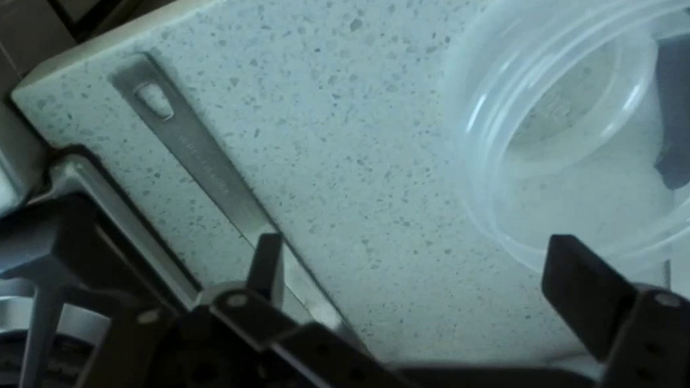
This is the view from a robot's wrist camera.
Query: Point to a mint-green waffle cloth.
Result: I can't tell, because I don't see any mint-green waffle cloth.
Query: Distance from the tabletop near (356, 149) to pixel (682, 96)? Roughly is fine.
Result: roughly 15cm
